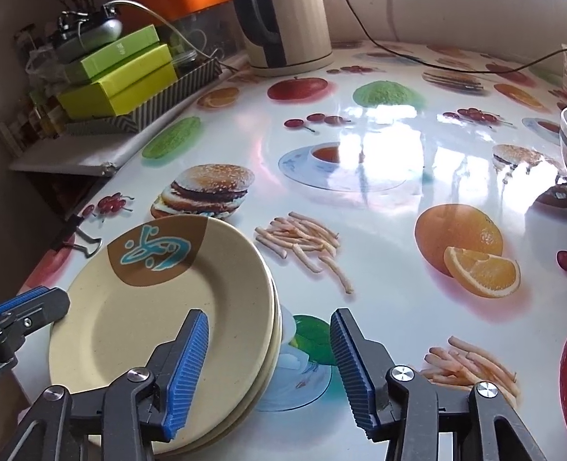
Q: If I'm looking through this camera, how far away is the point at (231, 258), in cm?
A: Approximately 16.0cm.
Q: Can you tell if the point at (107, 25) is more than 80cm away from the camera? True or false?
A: False
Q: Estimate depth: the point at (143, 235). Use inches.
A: About 7.4in.
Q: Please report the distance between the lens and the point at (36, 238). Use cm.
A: Roughly 79.0cm from the viewpoint.
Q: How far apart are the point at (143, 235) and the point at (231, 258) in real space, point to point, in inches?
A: About 2.9in, straight-line.
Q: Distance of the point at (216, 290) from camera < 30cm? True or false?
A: True
